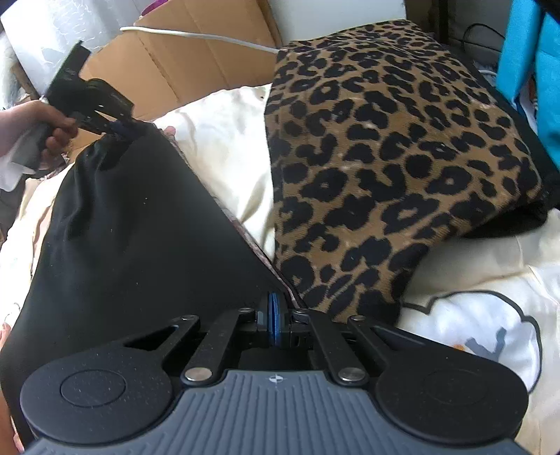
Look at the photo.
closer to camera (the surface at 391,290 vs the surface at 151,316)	the surface at 391,290
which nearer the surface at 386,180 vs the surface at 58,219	the surface at 386,180
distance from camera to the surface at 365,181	15.2 centimetres
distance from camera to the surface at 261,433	3.9 centimetres
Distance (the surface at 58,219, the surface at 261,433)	43.4 centimetres
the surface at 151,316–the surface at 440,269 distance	20.1 centimetres
